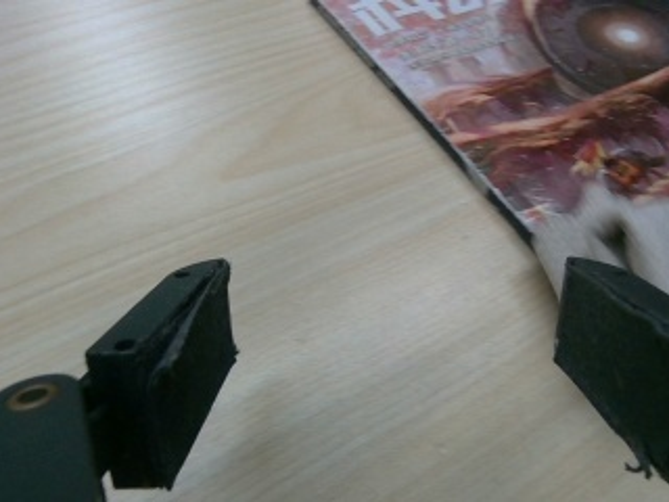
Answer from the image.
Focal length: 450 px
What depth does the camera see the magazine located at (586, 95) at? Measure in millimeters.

Approximately 184 millimeters.

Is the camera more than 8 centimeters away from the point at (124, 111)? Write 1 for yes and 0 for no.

1

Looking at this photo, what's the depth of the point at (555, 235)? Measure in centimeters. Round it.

The depth is 12 centimeters.

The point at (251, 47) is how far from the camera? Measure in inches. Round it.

Around 8 inches.

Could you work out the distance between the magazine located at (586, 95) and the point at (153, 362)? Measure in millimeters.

Around 195 millimeters, point to point.

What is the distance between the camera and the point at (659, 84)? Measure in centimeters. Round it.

Estimated at 19 centimeters.

